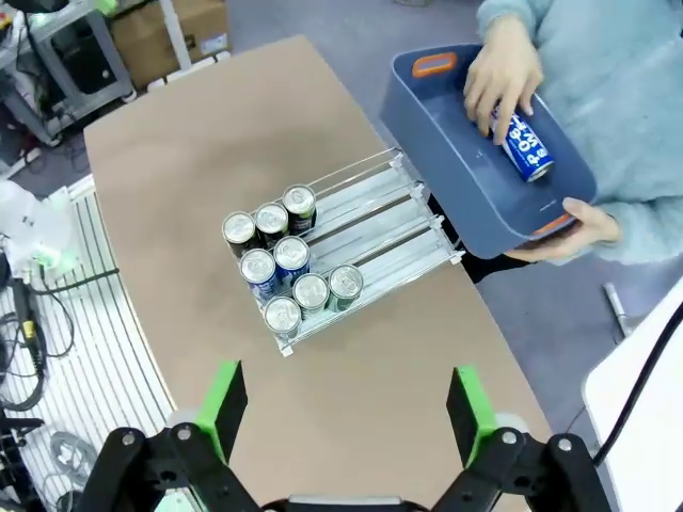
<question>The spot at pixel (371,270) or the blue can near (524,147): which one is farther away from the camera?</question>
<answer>spot at pixel (371,270)</answer>
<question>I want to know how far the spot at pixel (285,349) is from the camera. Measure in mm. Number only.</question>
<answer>643</answer>
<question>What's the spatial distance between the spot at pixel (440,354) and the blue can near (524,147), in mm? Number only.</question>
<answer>392</answer>
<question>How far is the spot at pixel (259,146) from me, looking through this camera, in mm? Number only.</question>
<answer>758</answer>
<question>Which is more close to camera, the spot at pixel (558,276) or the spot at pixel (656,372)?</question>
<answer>spot at pixel (656,372)</answer>
